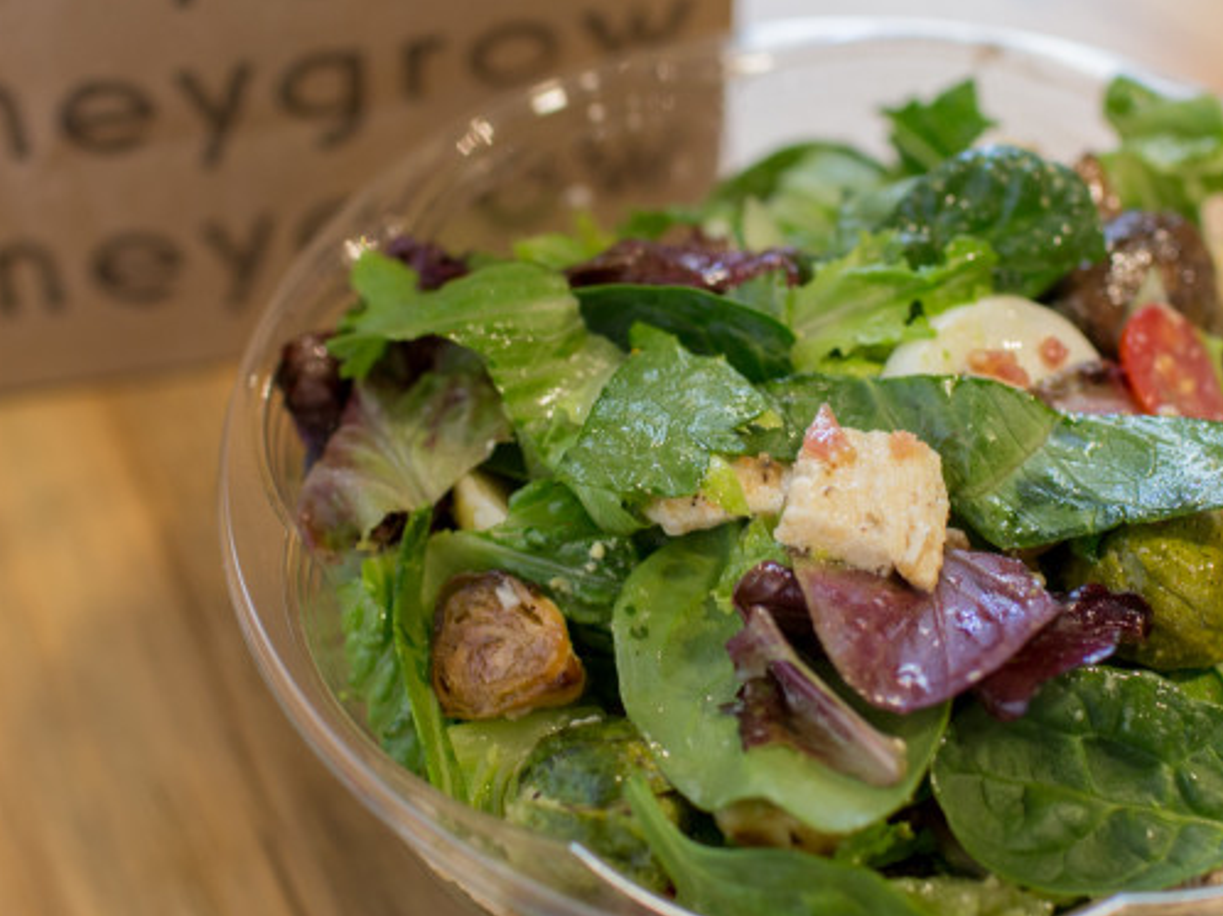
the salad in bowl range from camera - 33 centimetres.
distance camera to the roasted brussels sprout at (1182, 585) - 34 centimetres.
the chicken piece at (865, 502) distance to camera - 33 centimetres.
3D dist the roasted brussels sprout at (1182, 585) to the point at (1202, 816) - 3 centimetres.
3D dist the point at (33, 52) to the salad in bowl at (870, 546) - 20 centimetres.
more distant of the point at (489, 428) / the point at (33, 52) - The point at (33, 52).
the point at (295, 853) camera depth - 40 centimetres.
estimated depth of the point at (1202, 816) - 33 centimetres.
